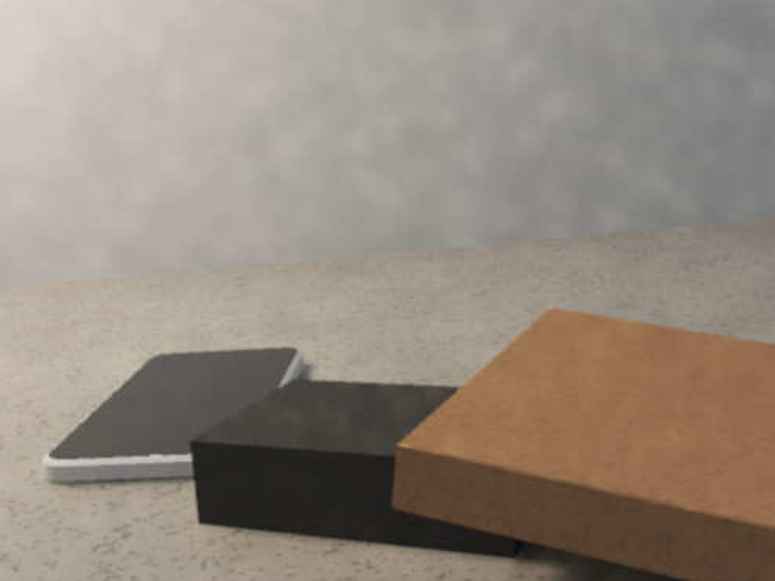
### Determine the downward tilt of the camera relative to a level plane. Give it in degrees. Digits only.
10

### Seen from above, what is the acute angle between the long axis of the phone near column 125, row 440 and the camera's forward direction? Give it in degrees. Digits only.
3

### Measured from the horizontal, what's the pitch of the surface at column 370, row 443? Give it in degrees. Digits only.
0

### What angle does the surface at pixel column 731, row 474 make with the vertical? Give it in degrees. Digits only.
81

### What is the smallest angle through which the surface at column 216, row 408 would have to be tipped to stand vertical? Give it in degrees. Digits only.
90

